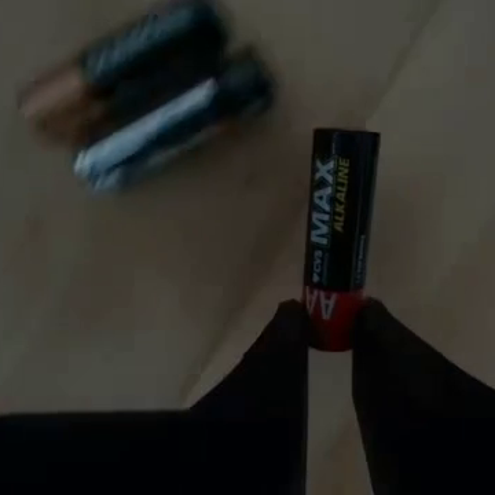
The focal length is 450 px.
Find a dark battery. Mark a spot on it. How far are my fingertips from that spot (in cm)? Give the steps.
Where the fingertips would meet: at (333, 329), depth ≈ 11.0 cm
Dark battery: at (128, 156), depth ≈ 10.7 cm
Ahead = object depth - fingertip depth = 10.7 - 11.0 = -0.3 cm
Right of the fingertips ≈ -4.9 cm
Down from the fingertips ≈ -4.2 cm
Straight-line distance = √(ahead² + right² + down²) = √((-0.3)² + (-4.9)² + (-4.2)²) = 6.5 cm
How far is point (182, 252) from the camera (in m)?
0.12
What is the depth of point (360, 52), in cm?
12.0
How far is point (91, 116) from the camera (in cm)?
10.2
